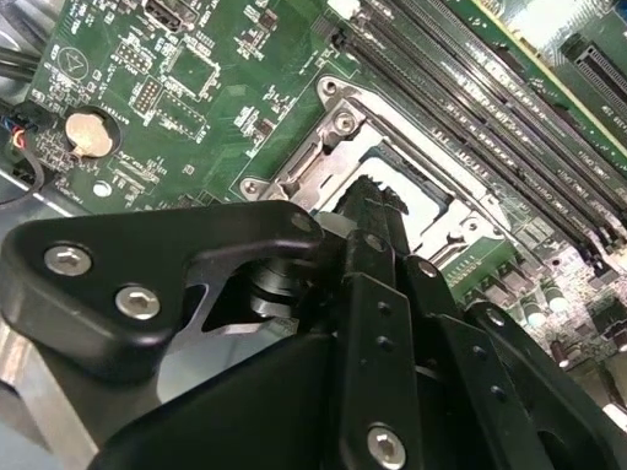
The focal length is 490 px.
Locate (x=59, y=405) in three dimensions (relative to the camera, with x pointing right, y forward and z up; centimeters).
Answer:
(-3.4, 6.7, -2.3)

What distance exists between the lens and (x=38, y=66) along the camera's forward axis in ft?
0.655

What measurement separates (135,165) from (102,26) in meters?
0.057

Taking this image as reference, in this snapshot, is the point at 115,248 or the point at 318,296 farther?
the point at 318,296

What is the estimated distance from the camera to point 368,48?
17.4 cm

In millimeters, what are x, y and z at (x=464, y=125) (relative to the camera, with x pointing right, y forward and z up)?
(58, 184, 42)

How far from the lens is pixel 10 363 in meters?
0.074

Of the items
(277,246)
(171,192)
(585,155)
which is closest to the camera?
(277,246)

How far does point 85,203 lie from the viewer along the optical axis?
0.759 ft

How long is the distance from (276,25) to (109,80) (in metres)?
0.073

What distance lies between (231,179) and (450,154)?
93mm

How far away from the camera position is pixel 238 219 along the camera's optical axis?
0.102 metres

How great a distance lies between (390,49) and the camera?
17.3cm

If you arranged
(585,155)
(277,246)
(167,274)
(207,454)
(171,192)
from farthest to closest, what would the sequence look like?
(171,192)
(585,155)
(277,246)
(167,274)
(207,454)

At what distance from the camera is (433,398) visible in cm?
8.5

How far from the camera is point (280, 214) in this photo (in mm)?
112

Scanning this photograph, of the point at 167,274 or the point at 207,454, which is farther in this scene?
the point at 167,274

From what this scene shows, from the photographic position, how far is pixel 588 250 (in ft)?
0.651

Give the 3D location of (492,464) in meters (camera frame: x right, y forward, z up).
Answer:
(0.025, 0.067, -0.033)

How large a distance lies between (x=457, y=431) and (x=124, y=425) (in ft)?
0.166

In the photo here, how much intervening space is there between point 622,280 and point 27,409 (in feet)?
0.748

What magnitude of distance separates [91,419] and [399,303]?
0.057 meters
